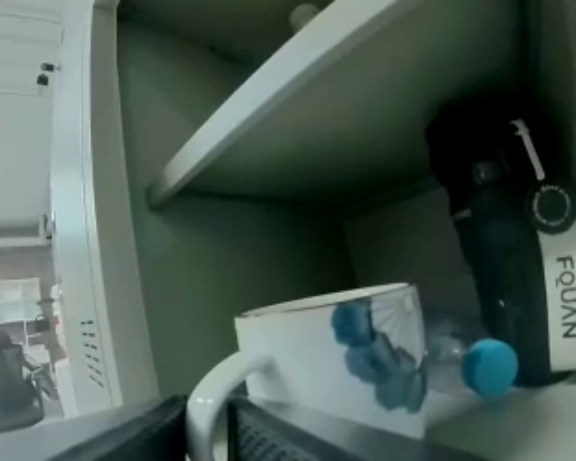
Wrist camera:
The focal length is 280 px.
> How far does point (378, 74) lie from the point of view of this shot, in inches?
5.5 in or so.
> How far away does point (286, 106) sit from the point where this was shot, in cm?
14.6 cm or so.
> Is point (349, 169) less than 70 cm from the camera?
yes
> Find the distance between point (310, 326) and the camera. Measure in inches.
The depth is 4.1 in.
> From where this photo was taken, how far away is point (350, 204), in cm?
Maybe 45.4 cm.
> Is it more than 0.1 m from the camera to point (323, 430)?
no
